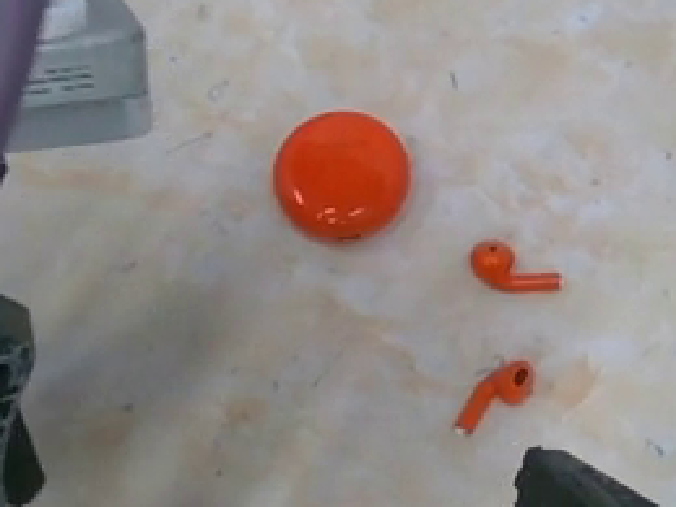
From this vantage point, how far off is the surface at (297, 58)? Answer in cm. 40.7 centimetres
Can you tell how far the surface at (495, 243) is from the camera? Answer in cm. 36.4 centimetres
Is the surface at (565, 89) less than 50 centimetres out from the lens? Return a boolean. true
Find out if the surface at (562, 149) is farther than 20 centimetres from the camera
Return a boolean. true
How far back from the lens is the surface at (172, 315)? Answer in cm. 36.6 centimetres
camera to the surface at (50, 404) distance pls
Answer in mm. 355 millimetres
